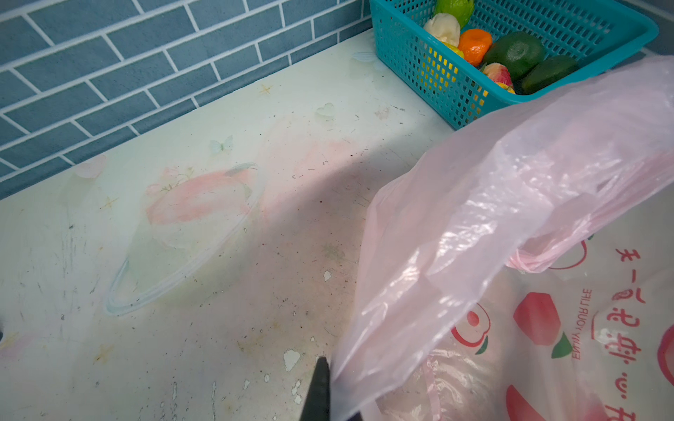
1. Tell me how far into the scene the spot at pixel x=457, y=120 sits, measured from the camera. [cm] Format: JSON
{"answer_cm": 37.2}
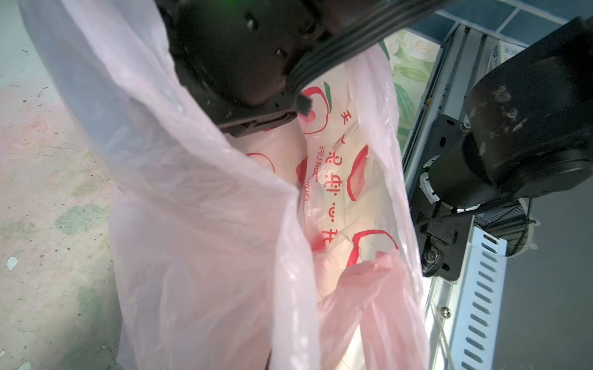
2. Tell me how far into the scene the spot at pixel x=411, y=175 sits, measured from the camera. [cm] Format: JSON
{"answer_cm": 27.6}
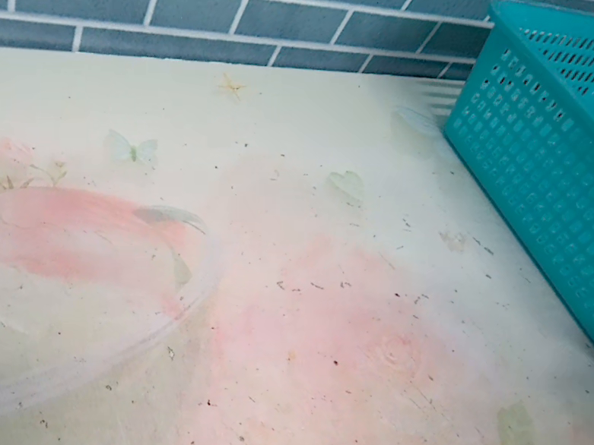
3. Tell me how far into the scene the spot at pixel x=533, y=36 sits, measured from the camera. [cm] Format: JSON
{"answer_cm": 63.2}
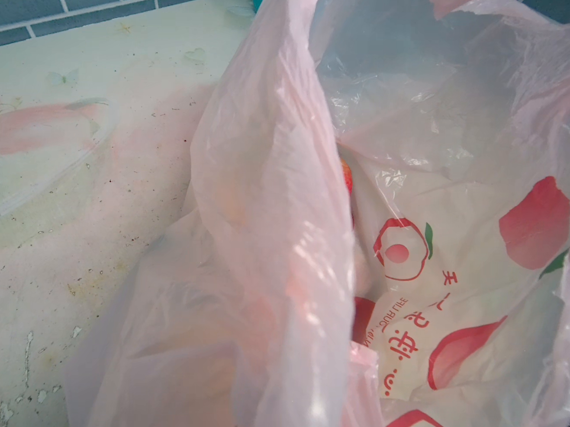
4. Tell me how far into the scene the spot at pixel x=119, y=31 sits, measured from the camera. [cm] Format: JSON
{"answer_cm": 47.9}
